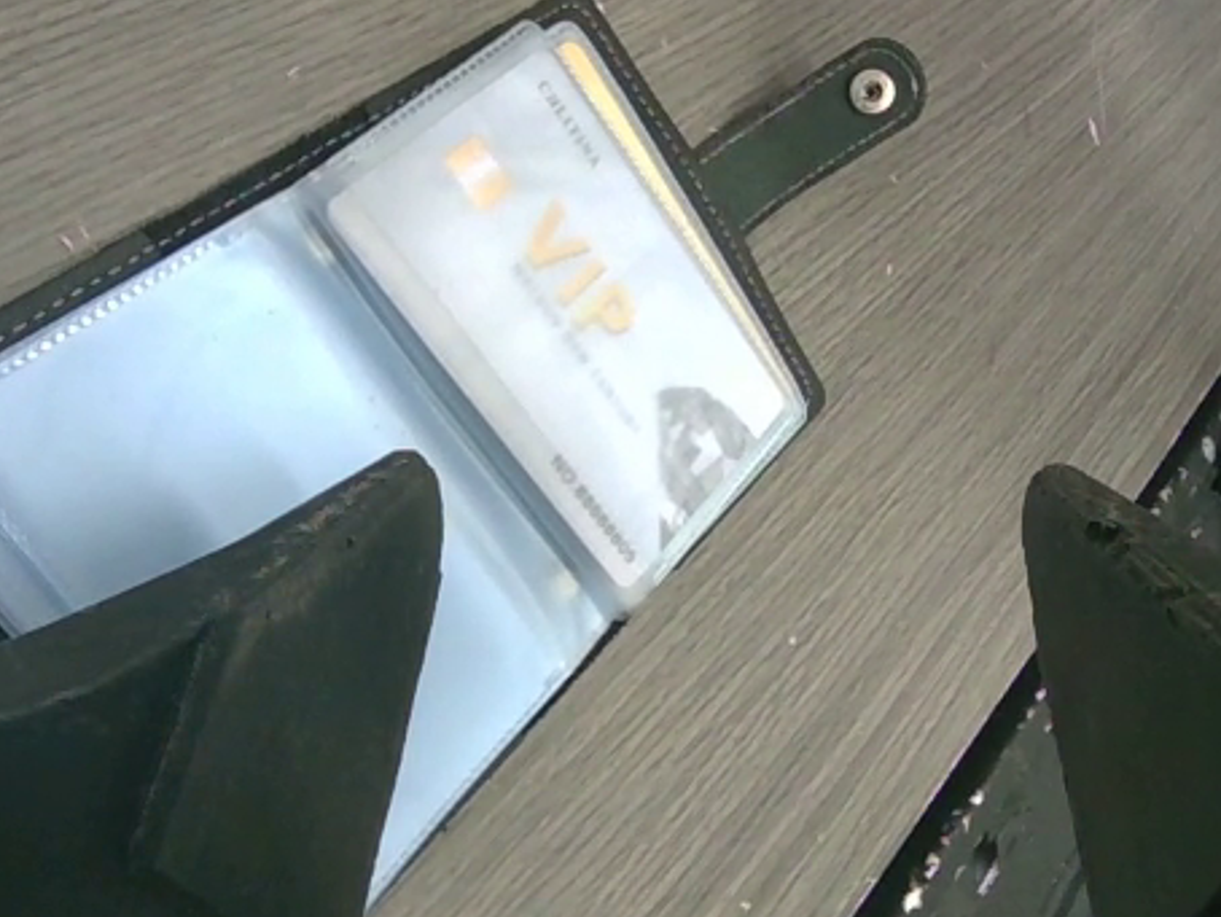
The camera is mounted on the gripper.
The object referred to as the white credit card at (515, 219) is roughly 9 cm long.
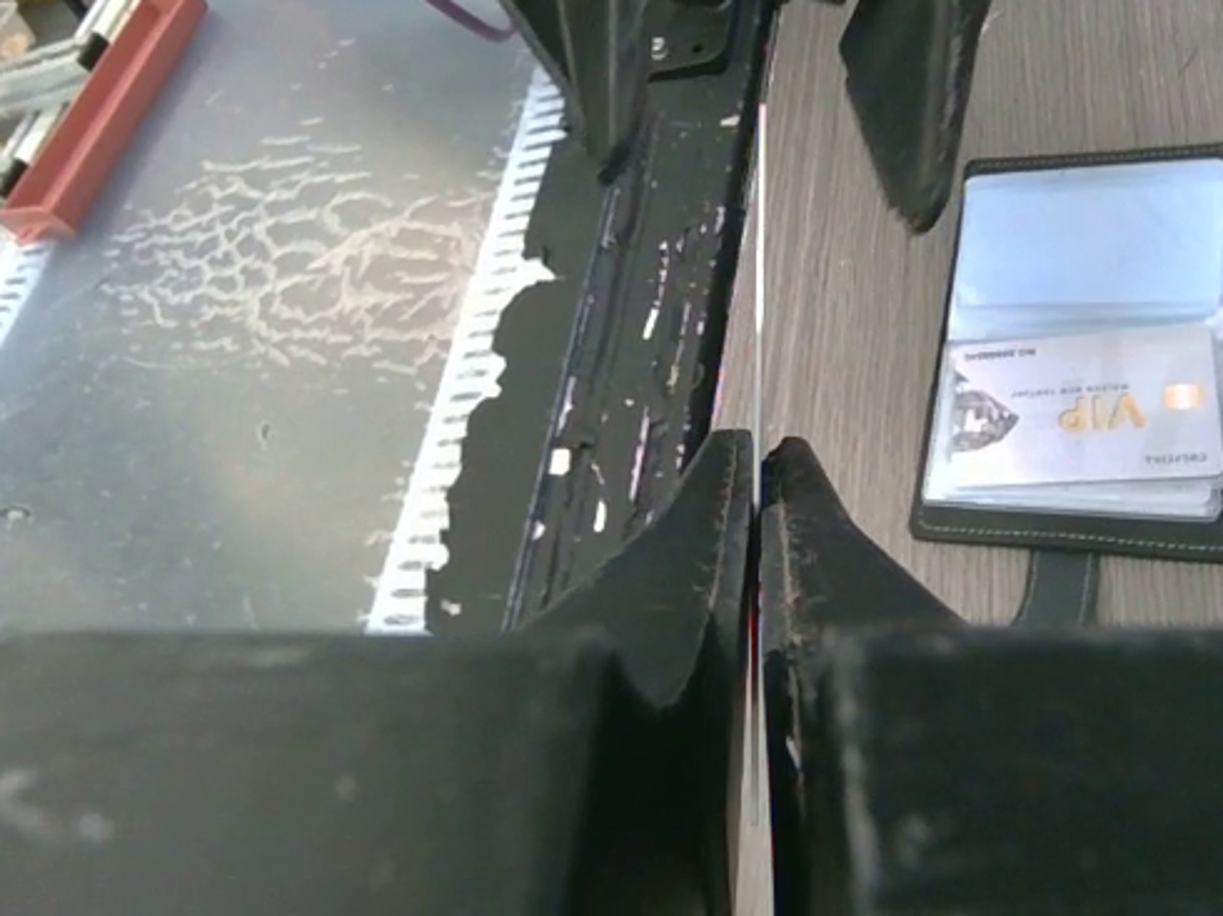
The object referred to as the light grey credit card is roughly 9 cm long.
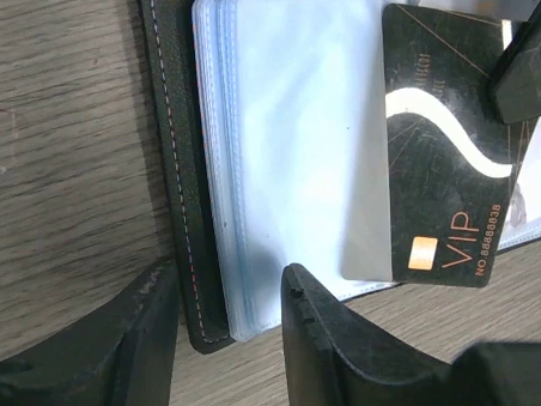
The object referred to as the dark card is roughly 9 cm long.
